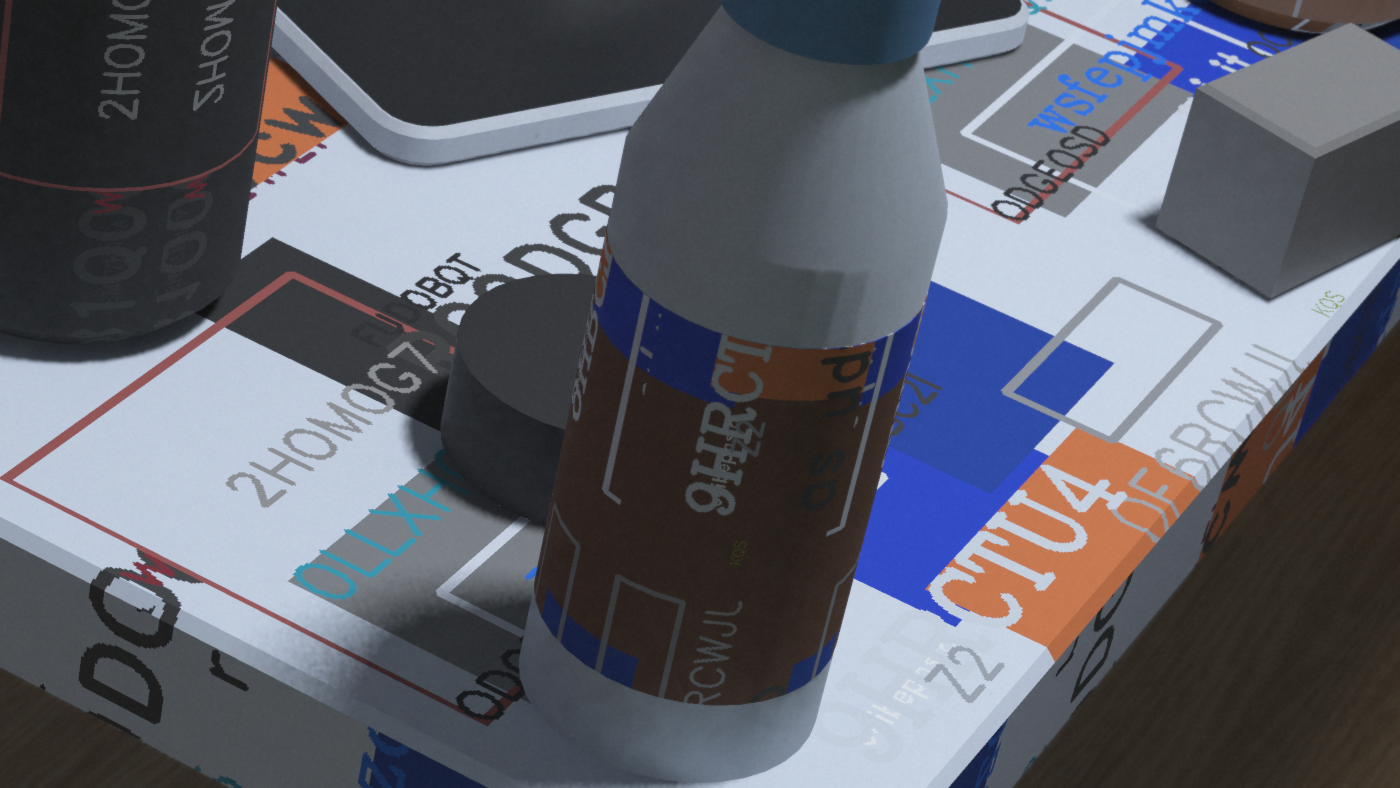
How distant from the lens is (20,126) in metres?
0.621

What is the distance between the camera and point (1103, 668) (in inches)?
26.38

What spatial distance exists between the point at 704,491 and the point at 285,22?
0.211 metres

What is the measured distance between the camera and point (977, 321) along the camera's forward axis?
0.709 meters

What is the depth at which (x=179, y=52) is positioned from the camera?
24.36 inches

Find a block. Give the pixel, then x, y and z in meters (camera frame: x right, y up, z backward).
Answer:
(1291, 162), at (0.108, 0.042, -0.720)

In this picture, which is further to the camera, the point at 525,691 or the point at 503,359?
the point at 503,359

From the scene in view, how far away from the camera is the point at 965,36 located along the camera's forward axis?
0.783 metres

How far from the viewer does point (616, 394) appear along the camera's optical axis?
56.0 cm

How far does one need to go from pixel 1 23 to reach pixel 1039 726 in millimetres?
200

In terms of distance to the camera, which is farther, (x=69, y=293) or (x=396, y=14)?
(x=396, y=14)

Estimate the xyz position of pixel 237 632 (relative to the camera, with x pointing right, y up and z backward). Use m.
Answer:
(-0.070, -0.036, -0.597)

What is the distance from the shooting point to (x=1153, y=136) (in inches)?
30.62

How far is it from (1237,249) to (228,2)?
0.211m

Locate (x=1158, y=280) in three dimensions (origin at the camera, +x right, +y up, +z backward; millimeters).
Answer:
(85, 21, -733)

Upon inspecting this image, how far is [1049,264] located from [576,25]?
102mm

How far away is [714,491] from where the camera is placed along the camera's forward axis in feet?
1.831

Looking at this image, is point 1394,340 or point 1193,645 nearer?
point 1193,645
